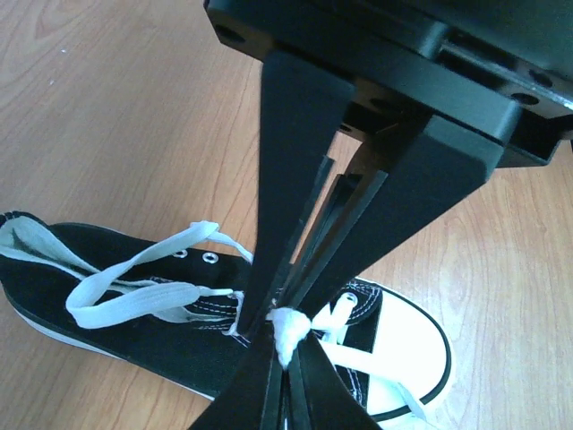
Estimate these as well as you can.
Which way the shoe moves to reach the knot, left or right in the image: right.
Pushing the knot to the shoe moves it, in depth from the camera, farther
